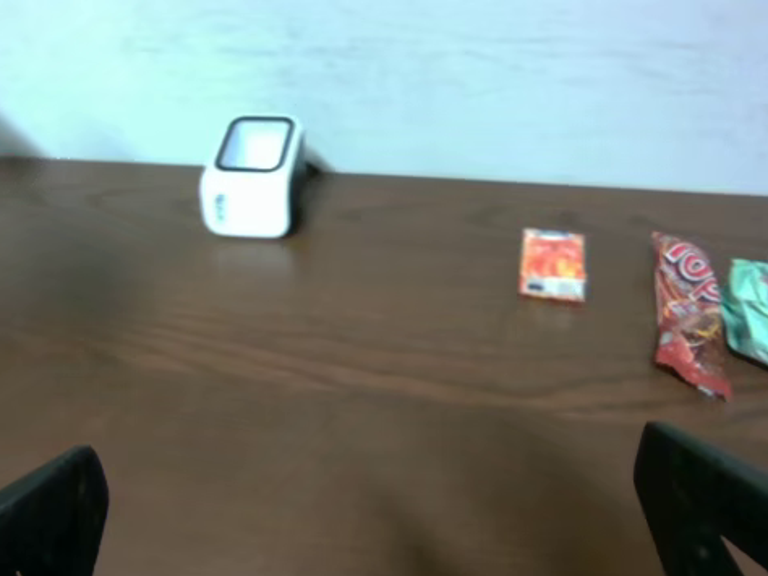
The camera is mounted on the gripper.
Query: Does a 0.09 m opening suffice to grasp the orange box at (553, 276) across its width? Answer in JSON.
Result: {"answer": true}
Query: what depth is the red sachet at (691, 349) at
Report lengths in meters. Answer in JSON.
Result: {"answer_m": 0.357}
Query: How far does the orange box at (553, 276) lie from the point of view of this shot, in meters? Answer in JSON.
Result: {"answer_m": 0.430}
